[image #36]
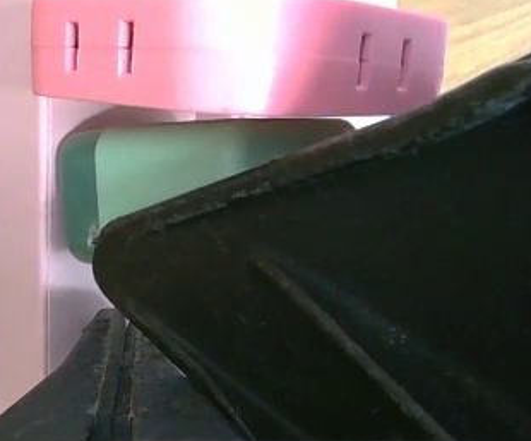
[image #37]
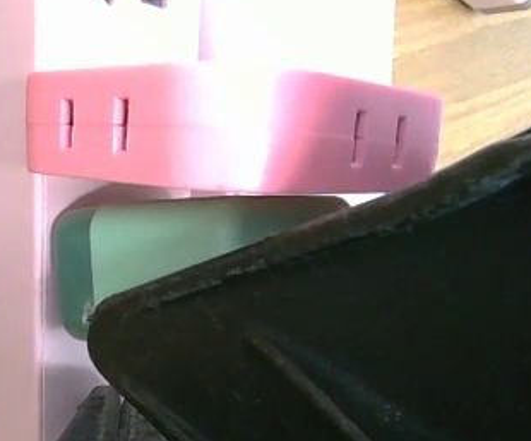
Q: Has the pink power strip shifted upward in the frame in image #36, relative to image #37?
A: Yes.
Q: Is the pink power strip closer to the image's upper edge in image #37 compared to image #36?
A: No.
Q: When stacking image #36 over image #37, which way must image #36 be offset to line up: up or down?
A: Down.
